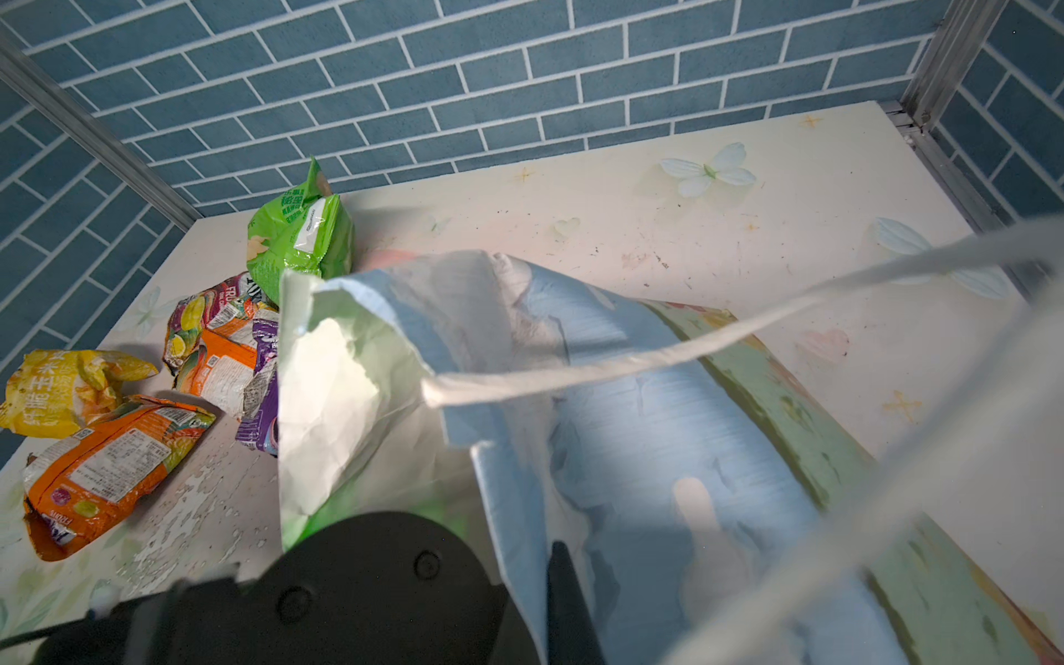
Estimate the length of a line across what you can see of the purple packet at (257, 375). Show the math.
Physical size ≈ 14.3 cm
Edge pixels: (256, 448), (258, 314)
Size in pixels = √((258 − 256)² + (448 − 314)²) = 134 px
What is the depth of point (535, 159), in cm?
57.0
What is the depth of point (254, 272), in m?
0.460
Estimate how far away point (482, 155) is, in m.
0.599
